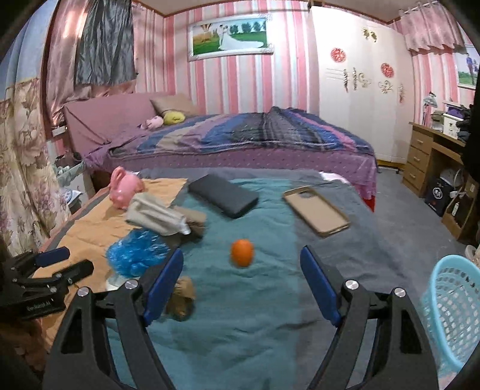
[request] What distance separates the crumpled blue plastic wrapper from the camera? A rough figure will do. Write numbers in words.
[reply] seven inches
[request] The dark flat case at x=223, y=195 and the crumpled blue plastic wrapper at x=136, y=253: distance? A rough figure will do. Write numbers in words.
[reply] nine inches
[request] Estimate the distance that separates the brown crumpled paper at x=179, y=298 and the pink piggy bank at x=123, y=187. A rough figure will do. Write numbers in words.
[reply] eleven inches
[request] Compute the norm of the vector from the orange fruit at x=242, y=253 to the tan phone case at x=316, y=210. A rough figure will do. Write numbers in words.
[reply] seven inches
